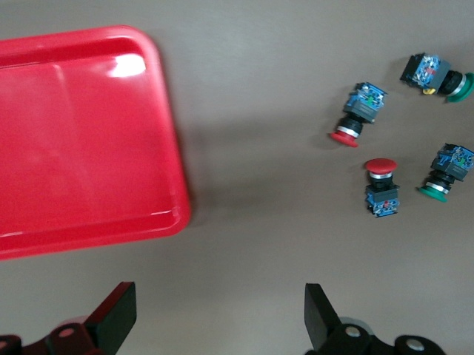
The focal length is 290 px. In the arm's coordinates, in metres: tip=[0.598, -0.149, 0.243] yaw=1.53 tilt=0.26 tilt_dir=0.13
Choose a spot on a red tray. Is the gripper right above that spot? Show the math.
Red tray: at (91, 171)
Where the gripper would land: (223, 165)
Gap right in the picture ≈ -0.180 m
Gap up in the picture ≈ -0.001 m
Picture right, in the arm's axes = (cos(yaw), sin(yaw)) = (cos(1.53), sin(1.53)) = (0.041, 0.999)
Picture up, in the arm's axes = (-sin(yaw), cos(yaw)) = (-0.999, 0.041)
Move = gap right × picture right + gap up × picture up = -0.180 × (0.041, 0.999) + (-0.001) × (-0.999, 0.041) = (-0.006, -0.180) m
Target = tip + move = (0.598, -0.149) + (-0.006, -0.180) = (0.592, -0.329) m
Distance to move = √((-0.006)² + (-0.180)²) = 0.180 m
Lined up (within 0.02 m)? 0.180 ≥ 0.02, so no
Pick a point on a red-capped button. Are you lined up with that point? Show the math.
Red-capped button: at (381, 166)
Where the gripper would land: (223, 165)
Gap right in the picture ≈ 0.214 m
Gap up in the picture ≈ -0.001 m
Picture right, in the arm's axes = (cos(yaw), sin(yaw)) = (cos(1.53), sin(1.53)) = (0.041, 0.999)
Picture up, in the arm's axes = (-sin(yaw), cos(yaw)) = (-0.999, 0.041)
Move = gap right × picture right + gap up × picture up = 0.214 × (0.041, 0.999) + (-0.001) × (-0.999, 0.041) = (0.010, 0.214) m
Target = tip + move = (0.598, -0.149) + (0.010, 0.214) = (0.608, 0.065) m
Distance to move = √(0.010² + 0.214²) = 0.214 m
Lined up (within 0.02 m)? 0.214 ≥ 0.02, so no
